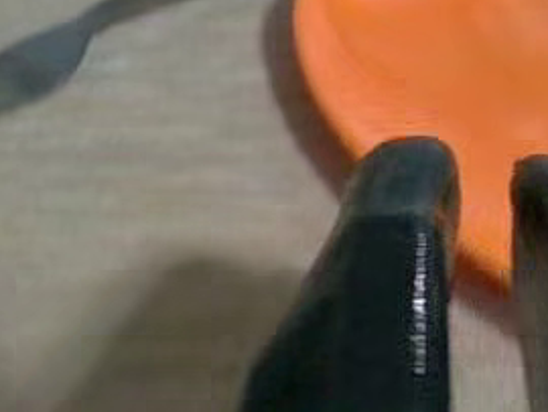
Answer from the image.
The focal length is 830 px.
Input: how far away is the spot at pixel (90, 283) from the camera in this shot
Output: It's roughly 156 millimeters from the lens.
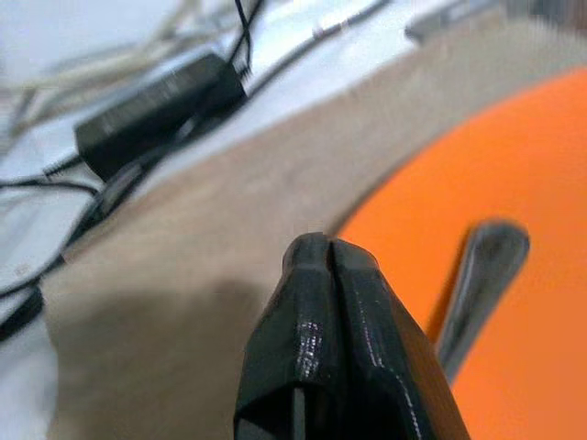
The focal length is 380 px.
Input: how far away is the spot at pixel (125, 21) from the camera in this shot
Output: It's roughly 289 millimeters from the lens.
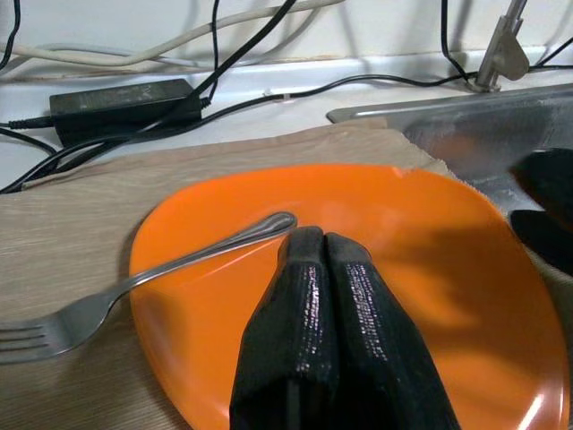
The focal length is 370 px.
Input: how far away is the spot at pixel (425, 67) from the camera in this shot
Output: It's roughly 514 millimeters from the lens.
